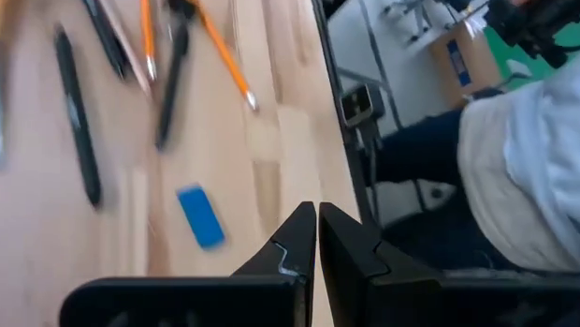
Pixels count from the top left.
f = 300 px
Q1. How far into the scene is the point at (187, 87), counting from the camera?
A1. ~29.2 centimetres

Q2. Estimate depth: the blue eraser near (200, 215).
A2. ~25.2 centimetres

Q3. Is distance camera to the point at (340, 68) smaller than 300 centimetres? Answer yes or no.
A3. yes

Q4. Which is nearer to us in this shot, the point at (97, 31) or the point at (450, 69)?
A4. the point at (97, 31)

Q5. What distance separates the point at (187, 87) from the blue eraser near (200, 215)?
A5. ~12.6 centimetres

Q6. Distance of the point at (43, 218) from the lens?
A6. ~19.6 centimetres

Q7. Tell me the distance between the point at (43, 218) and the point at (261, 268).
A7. ~20.5 centimetres

